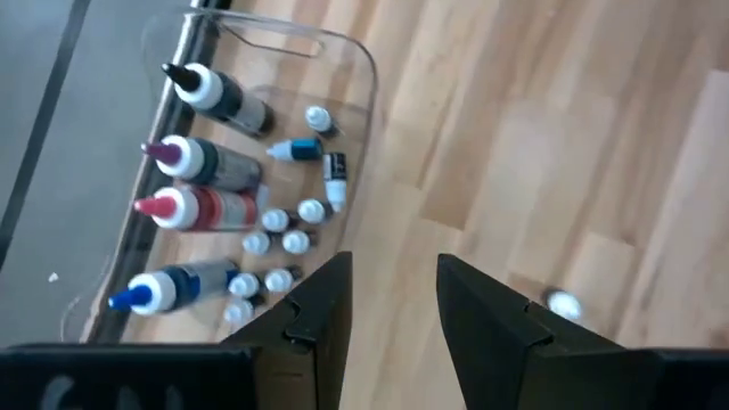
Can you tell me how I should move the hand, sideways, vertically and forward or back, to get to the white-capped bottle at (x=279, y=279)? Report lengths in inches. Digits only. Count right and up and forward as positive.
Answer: [-3.2, -3.8, 6.2]
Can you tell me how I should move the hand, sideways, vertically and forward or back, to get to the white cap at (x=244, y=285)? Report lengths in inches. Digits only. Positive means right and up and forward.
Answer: [-4.2, -4.0, 6.1]
